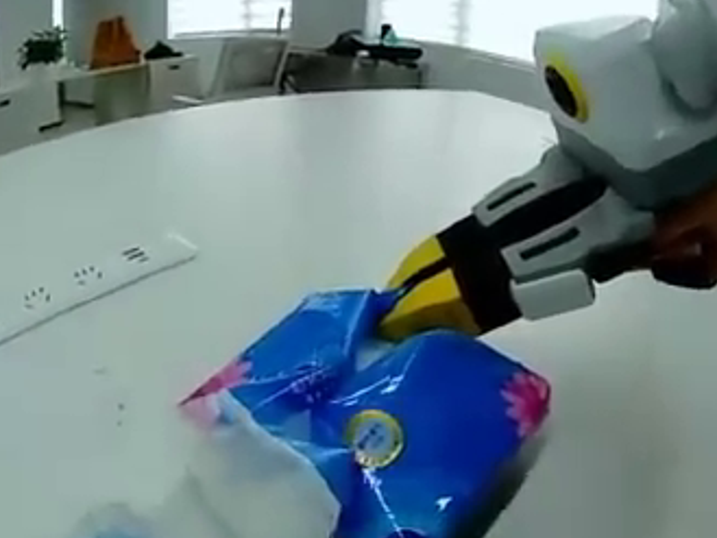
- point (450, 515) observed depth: 123 mm
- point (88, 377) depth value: 208 mm
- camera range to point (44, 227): 362 mm
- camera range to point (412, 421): 151 mm
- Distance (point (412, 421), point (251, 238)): 247 mm
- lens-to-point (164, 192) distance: 441 mm
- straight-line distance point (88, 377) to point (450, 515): 192 mm
